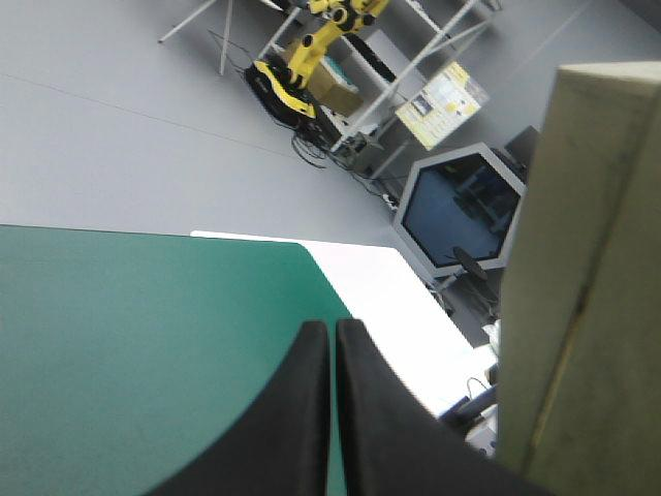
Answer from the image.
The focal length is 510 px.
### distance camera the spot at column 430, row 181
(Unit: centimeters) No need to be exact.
About 504 centimeters.

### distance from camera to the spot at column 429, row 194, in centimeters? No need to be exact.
Estimated at 504 centimeters.

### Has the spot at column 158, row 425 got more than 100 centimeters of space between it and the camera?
No.

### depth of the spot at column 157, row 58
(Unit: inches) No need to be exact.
I'd estimate 153 inches.

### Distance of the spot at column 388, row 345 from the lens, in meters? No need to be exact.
Looks like 1.49 meters.

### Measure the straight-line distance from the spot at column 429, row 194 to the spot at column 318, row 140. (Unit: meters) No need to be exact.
About 1.24 meters apart.

